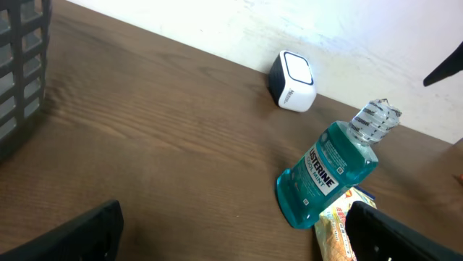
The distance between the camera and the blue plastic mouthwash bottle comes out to 9.5 in.
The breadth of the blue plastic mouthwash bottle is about 2.4 in.
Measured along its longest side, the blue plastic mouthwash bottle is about 7.0 in.
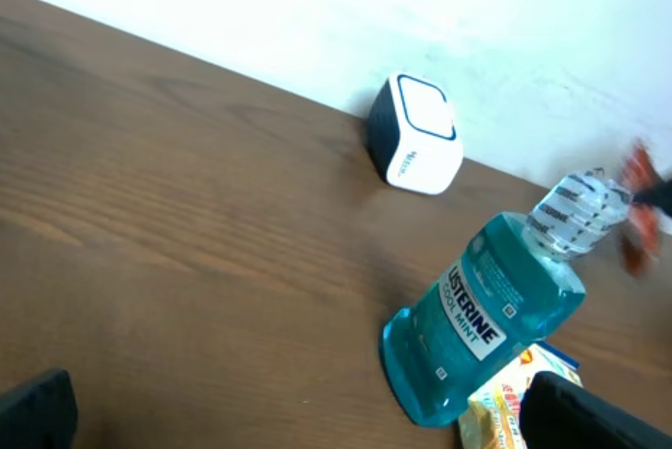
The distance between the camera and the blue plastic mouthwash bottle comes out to 9.5 in.
